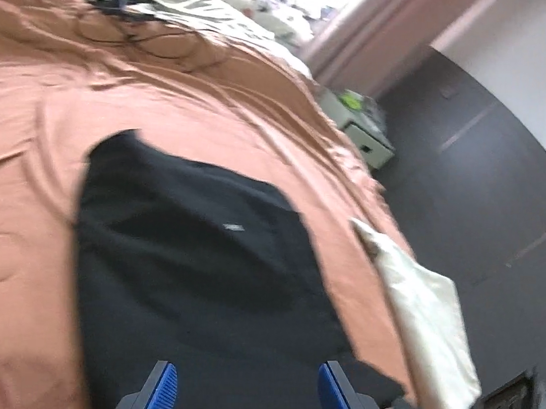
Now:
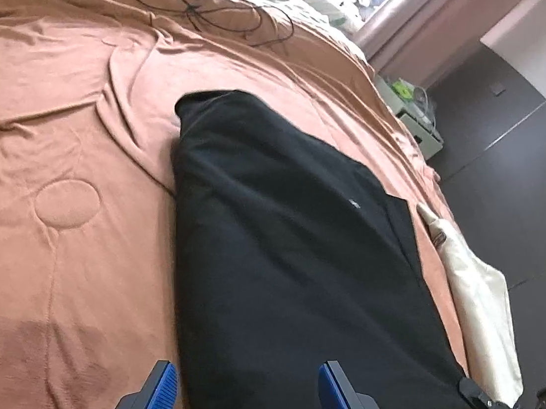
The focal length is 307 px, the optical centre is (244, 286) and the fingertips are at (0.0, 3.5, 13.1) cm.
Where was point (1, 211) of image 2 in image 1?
out of view
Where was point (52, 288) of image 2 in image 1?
out of view
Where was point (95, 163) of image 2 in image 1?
[20, 217]
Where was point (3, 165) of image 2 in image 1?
out of view
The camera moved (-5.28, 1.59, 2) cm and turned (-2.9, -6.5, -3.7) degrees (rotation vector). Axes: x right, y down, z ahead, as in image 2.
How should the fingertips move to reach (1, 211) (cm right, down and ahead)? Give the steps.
In image 1: out of view, so can't triangulate
Depth ≈ 17.2 cm
Right of the camera ≈ -18.3 cm
Down from the camera ≈ -5.7 cm
Offset = (right, down, depth) - fingertips = (-18.3, -5.7, 17.2) - (0.0, 3.5, 13.1) = (-18.3, -9.2, 4.1) cm
Between the fingers? no
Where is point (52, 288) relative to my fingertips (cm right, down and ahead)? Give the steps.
In image 1: out of view, so can't triangulate
Depth ≈ 17.4 cm
Right of the camera ≈ -12.6 cm
Down from the camera ≈ 0.1 cm
Offset = (right, down, depth) - fingertips = (-12.6, 0.1, 17.4) - (0.0, 3.5, 13.1) = (-12.6, -3.4, 4.3) cm
Between the fingers? no
